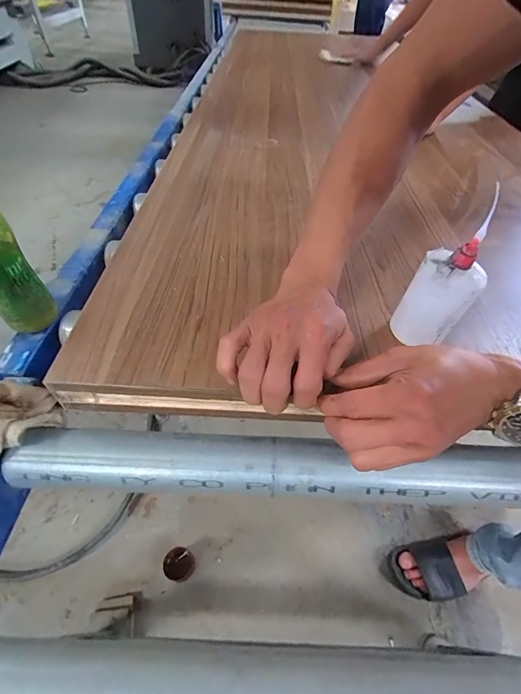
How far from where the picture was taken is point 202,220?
1.572ft

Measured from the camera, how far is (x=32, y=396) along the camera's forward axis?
35.1 centimetres

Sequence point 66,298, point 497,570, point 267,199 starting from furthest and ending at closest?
point 497,570 → point 267,199 → point 66,298

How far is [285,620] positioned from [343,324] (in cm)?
73.0

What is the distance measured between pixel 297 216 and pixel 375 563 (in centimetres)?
79.5

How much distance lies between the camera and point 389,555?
778 mm

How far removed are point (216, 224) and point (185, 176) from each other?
0.174 metres

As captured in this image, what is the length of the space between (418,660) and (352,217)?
1.205ft

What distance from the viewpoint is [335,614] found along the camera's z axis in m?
0.720

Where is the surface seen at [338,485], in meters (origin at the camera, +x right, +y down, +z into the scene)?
(0.074, 0.131, 0.310)

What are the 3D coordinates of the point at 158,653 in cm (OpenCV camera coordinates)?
(-7.2, 21.6, 23.1)

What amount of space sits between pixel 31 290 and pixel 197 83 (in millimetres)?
1217

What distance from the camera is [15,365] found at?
1.255ft

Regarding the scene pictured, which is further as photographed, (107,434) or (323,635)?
(323,635)

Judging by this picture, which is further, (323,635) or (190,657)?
(323,635)

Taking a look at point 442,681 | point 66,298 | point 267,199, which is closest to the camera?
point 442,681

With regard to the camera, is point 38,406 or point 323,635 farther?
point 323,635

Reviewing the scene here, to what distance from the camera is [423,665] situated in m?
0.232

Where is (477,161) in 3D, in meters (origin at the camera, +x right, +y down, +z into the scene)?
(0.456, -0.391, 0.690)

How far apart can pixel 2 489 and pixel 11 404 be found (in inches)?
3.26

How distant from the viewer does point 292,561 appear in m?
0.773

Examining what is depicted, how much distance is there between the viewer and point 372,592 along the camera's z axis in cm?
74.6

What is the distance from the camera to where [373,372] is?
0.909 ft
